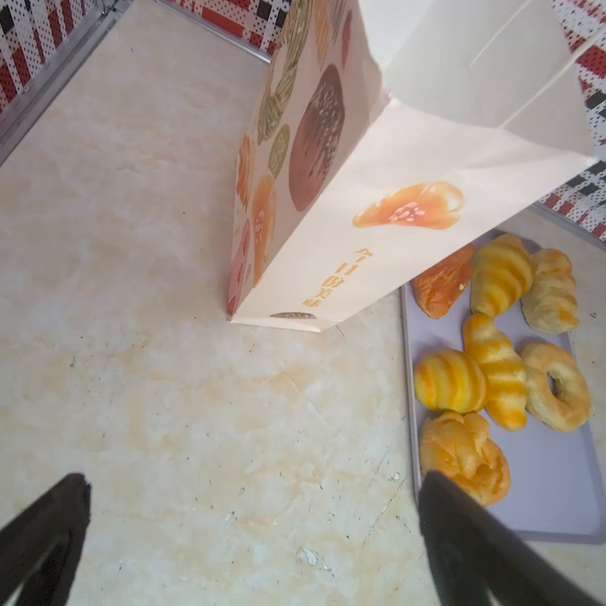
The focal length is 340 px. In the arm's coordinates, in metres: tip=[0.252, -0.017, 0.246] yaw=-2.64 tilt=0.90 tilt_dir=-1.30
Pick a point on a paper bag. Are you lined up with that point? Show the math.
Paper bag: pixel (416, 127)
Spot straight below the gripper: (178, 467)
Offset right in the image ≈ 0.060 m
Offset up in the image ≈ 0.119 m
Image right, in the arm's axes = (cos(yaw), sin(yaw)) = (cos(-2.64), sin(-2.64)) = (-0.877, -0.481)
Image up, in the arm's axes = (-sin(yaw), cos(yaw)) = (0.481, -0.877)
Move = offset right * image right + offset up * image up = 0.060 * (-0.877, -0.481) + 0.119 * (0.481, -0.877) = (0.005, -0.133) m
Target = tip + move = (0.252, -0.017) + (0.005, -0.133) = (0.257, -0.150) m
Distance to move = sqrt(0.005^2 + (-0.133)^2) = 0.133 m
Lined up (within 0.02 m)? 0.133 >= 0.02, so no
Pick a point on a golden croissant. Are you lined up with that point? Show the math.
Golden croissant: pixel (490, 348)
Spot straight below the gripper: (178, 467)
Offset right in the image ≈ 0.356 m
Offset up in the image ≈ 0.117 m
Image right, in the arm's axes = (cos(yaw), sin(yaw)) = (cos(-2.64), sin(-2.64)) = (-0.877, -0.481)
Image up, in the arm's axes = (-sin(yaw), cos(yaw)) = (0.481, -0.877)
Move = offset right * image right + offset up * image up = 0.356 * (-0.877, -0.481) + 0.117 * (0.481, -0.877) = (-0.256, -0.274) m
Target = tip + move = (0.252, -0.017) + (-0.256, -0.274) = (-0.004, -0.291) m
Distance to move = sqrt((-0.256)^2 + (-0.274)^2) = 0.375 m
Lined up (within 0.02 m)? 0.375 >= 0.02, so no
